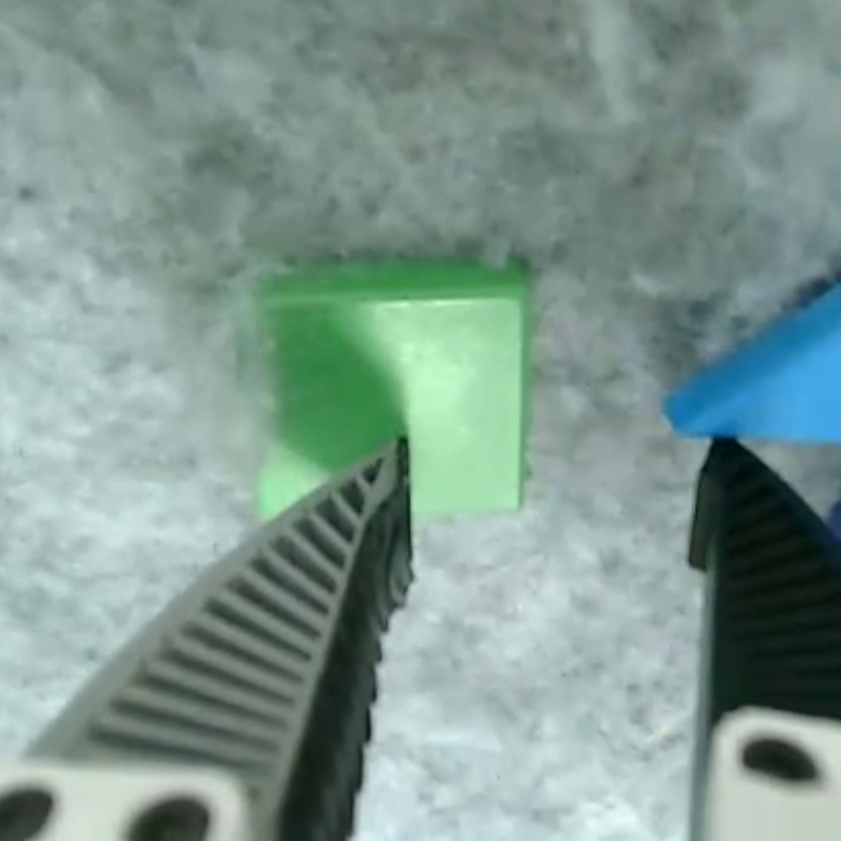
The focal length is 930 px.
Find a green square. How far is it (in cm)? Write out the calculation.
Pixel: (382, 349)
Edge pixels: (274, 390), (527, 387)
Size in the image = sqrt((527 - 274)^2 + (390 - 387)^2) = 253 px
Physical size ≈ 2.9 cm
Distance from the camera = focal length * physical size / size in the image = 930 * 2.9 / 253 = 10.7 cm
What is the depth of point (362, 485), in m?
0.107
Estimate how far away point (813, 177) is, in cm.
10.4
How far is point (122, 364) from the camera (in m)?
0.108
